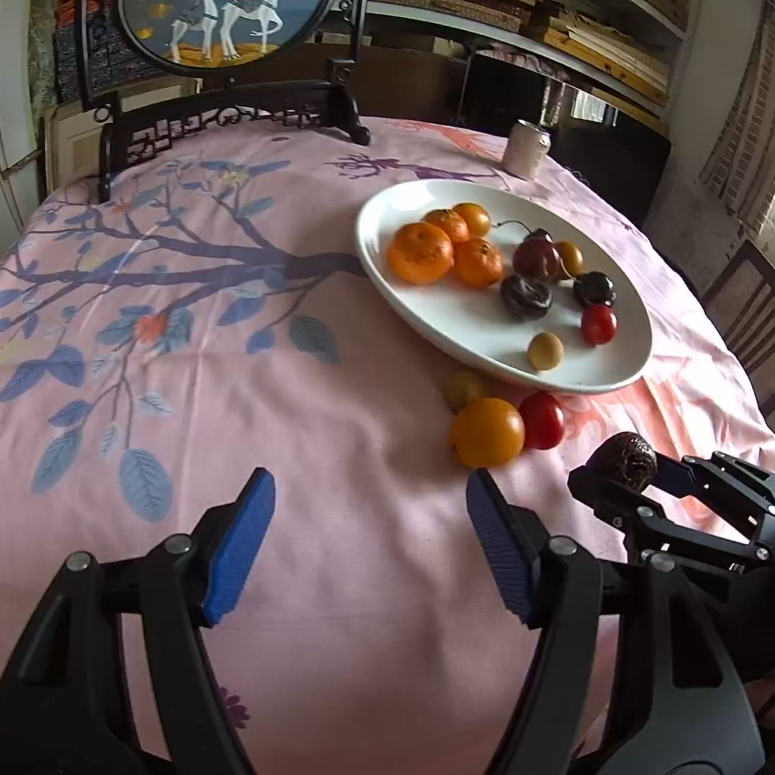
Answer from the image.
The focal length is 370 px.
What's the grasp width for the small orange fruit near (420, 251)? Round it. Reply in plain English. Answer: 4 cm wide.
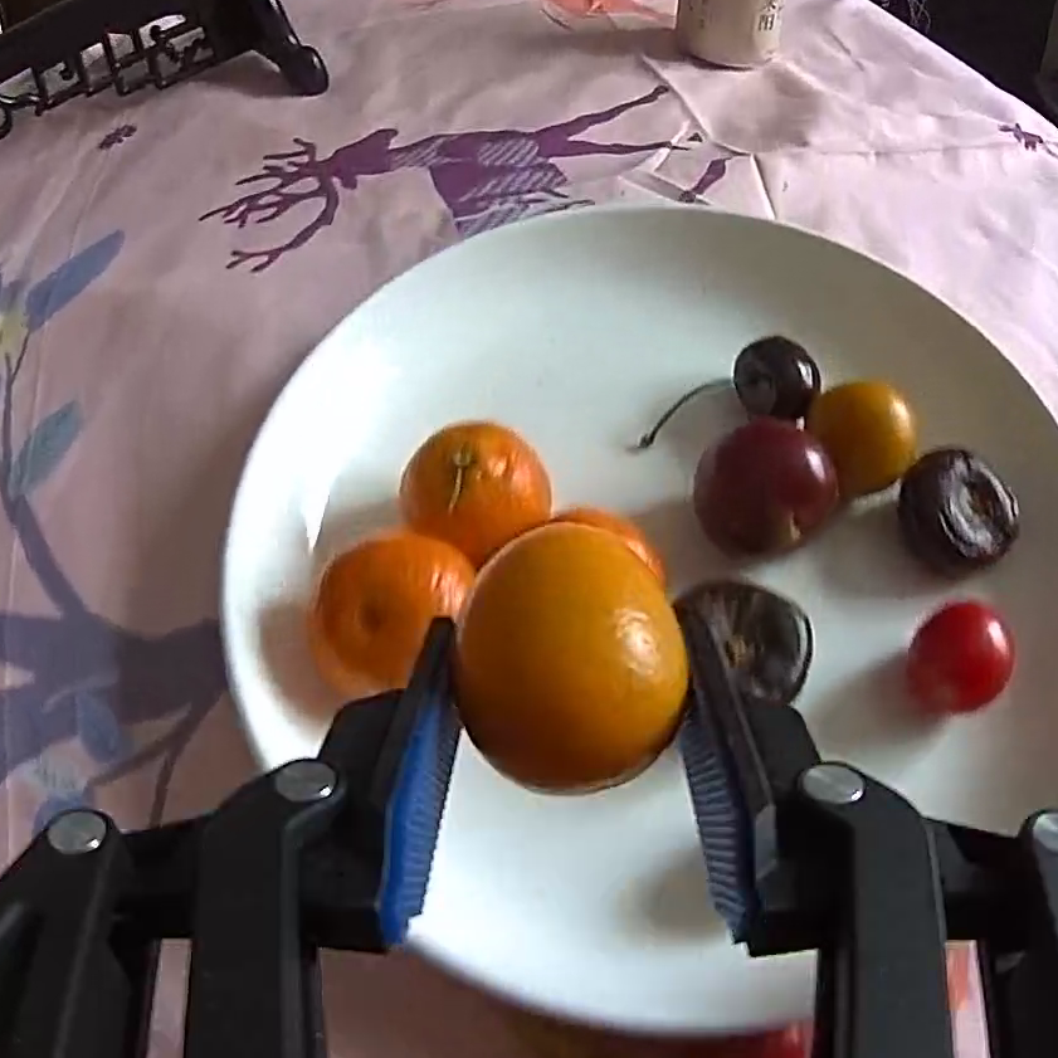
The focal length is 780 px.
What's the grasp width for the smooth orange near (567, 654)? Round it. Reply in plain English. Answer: 3 cm wide.
